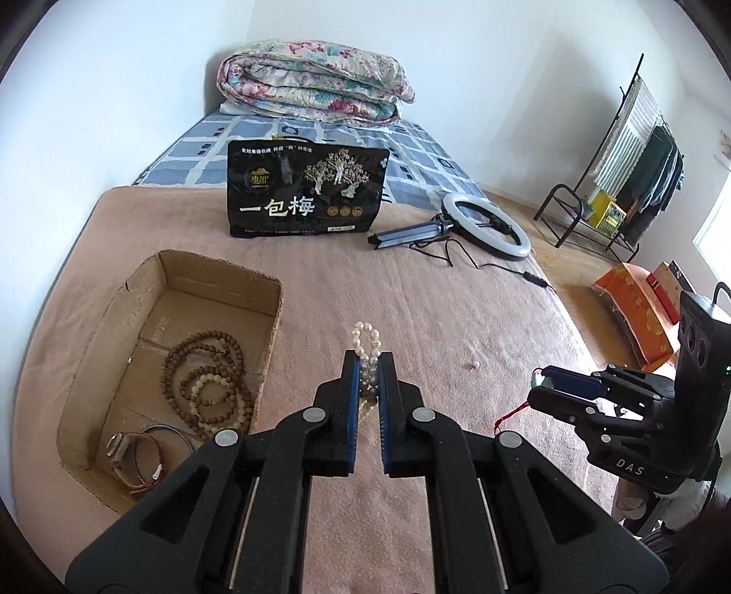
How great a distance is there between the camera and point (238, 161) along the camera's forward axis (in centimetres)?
31.8

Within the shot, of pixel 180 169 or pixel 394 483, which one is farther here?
pixel 180 169

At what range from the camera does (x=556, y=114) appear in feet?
4.462

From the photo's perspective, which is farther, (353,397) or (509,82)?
(509,82)

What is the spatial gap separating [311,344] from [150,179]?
0.527m

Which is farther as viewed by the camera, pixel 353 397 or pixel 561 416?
pixel 561 416

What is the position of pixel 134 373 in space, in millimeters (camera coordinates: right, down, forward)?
(-242, 89, 209)

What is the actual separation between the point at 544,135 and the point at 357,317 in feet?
6.712

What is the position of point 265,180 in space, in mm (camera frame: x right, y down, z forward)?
(-139, -147, 350)

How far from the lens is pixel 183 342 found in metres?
0.248

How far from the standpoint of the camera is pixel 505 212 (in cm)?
169.1

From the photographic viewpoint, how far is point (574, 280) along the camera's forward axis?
140.0 cm

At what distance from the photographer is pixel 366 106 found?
0.921 m

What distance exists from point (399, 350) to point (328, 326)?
0.299ft

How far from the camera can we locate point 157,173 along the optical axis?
46.9 cm

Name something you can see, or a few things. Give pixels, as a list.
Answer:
- watch (133, 457)
- white pearl necklace (367, 347)
- cardboard box (270, 315)

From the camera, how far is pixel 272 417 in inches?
9.53

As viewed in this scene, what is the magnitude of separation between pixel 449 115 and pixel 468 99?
0.164 metres
